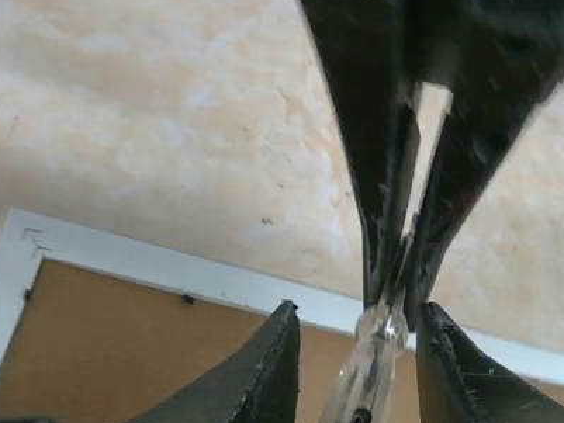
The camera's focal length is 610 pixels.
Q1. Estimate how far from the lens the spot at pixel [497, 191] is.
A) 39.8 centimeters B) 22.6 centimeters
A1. A

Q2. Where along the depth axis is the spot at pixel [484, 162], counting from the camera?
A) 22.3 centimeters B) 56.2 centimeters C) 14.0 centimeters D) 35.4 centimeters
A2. C

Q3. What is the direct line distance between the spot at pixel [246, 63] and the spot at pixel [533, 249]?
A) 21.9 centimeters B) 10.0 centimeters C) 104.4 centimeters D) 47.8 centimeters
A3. A

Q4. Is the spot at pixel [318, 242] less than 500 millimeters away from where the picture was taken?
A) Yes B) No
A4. A

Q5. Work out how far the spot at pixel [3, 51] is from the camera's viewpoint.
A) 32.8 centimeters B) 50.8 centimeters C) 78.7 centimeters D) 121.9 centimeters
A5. A

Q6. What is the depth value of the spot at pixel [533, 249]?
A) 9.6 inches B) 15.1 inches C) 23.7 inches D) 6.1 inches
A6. B

